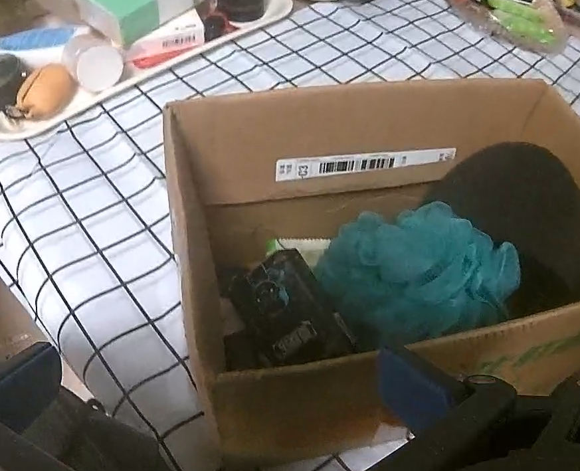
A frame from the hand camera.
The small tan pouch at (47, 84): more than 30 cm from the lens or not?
yes
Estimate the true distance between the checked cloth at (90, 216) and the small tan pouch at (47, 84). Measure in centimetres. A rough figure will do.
around 17 cm
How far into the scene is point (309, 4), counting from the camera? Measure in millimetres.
around 649 mm
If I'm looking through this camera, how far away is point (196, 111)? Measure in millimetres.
around 264 mm
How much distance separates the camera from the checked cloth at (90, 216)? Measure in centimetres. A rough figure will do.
around 41 cm
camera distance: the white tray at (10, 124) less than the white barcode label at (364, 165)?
no
